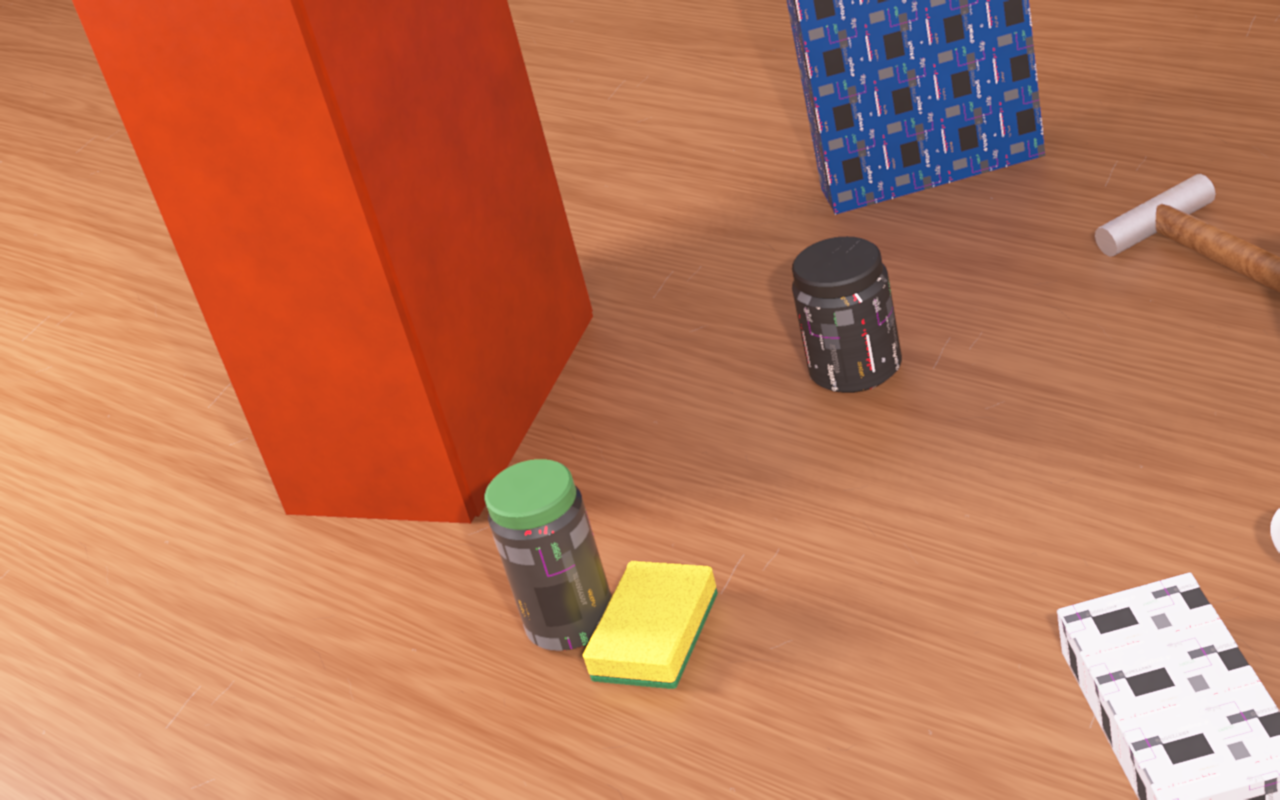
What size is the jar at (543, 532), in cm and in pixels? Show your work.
Real size ~ 13.9 cm
Edge pixels: (520, 463), (581, 646)
Size in pixels = sqrt((581 - 520)**2 + (646 - 463)**2) = 193 px
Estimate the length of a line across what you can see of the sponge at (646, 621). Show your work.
Real size ~ 6.9 cm
Edge pixels: (608, 605), (695, 643)
Size in pixels = sqrt((695 - 608)**2 + (643 - 605)**2) = 95 px
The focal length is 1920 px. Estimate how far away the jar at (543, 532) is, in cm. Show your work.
Distance = focal length * real size / size in pixels = 1920 * 13.9 / 193 = 138.3 cm
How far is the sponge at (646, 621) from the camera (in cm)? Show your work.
Distance = focal length * real size / size in pixels = 1920 * 6.9 / 95 = 139.5 cm
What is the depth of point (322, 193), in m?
1.354
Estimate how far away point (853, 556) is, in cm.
138.8
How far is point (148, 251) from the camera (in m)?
2.014
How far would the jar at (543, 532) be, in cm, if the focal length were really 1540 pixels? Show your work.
Distance = focal length * real size / size in pixels = 1540 * 13.9 / 193 = 110.9 cm
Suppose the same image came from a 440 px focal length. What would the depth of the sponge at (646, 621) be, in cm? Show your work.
Distance = focal length * real size / size in pixels = 440 * 6.9 / 95 = 32.0 cm
